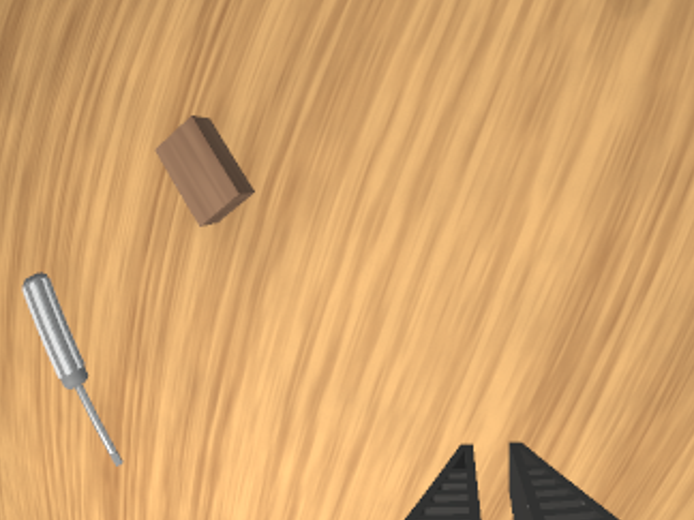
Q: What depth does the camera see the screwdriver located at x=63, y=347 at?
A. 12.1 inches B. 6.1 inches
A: A
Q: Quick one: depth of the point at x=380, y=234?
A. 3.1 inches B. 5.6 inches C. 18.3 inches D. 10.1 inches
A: D
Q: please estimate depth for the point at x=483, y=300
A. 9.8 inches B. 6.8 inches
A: A
